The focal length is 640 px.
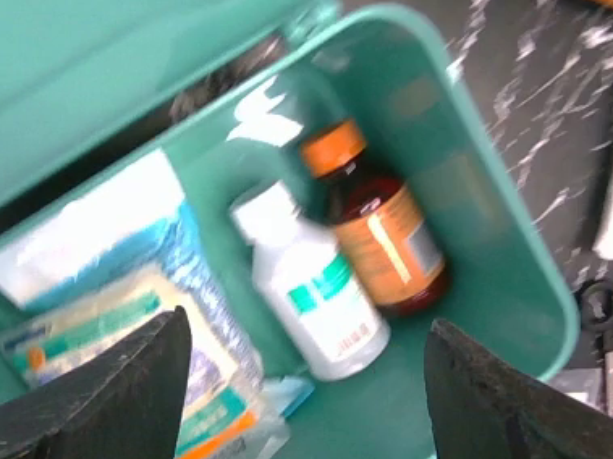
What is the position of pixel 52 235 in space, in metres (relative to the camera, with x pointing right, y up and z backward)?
(-0.110, -0.003, -0.276)

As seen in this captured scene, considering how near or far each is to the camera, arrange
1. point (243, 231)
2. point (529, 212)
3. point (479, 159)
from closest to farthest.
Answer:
point (479, 159) → point (243, 231) → point (529, 212)

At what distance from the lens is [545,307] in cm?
25.4

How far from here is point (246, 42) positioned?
8.06 inches

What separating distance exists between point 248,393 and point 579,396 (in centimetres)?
23.4

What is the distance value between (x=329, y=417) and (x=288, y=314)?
52 millimetres

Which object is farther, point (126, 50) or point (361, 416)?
point (361, 416)

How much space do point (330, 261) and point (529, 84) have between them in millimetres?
163

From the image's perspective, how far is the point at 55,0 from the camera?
220 millimetres

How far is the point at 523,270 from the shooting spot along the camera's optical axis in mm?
256

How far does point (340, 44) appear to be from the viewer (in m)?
0.243

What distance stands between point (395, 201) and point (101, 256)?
13.8 cm

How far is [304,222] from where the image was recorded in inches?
12.12

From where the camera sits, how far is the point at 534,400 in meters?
0.091

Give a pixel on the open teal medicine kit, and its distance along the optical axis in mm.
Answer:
(519,269), 258 mm

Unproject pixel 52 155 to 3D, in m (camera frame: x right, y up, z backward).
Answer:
(-0.081, 0.023, -0.204)

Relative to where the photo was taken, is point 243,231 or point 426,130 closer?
point 426,130

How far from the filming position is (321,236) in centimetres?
30.5
